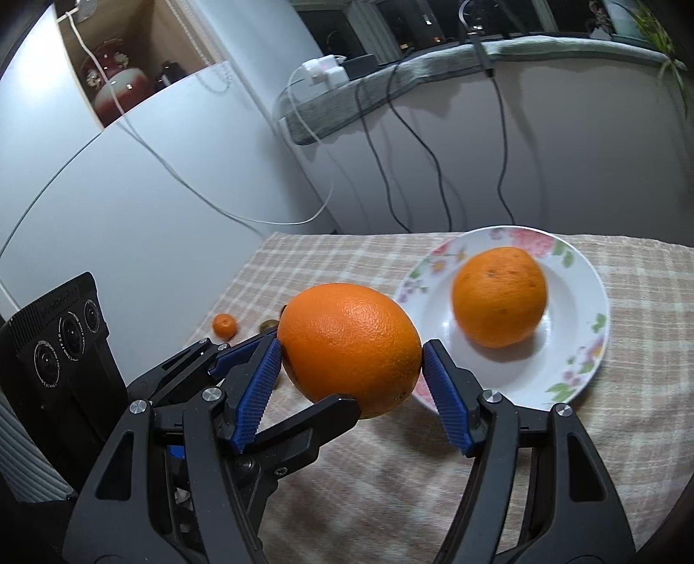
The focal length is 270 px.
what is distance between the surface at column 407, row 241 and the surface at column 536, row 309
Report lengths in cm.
20.0 cm
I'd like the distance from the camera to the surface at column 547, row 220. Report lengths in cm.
37.1 cm
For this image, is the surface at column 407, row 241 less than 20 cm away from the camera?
no
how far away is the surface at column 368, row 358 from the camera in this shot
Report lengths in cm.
9.8 cm
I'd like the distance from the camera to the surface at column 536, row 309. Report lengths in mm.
140 mm
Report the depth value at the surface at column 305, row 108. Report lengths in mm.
443 mm
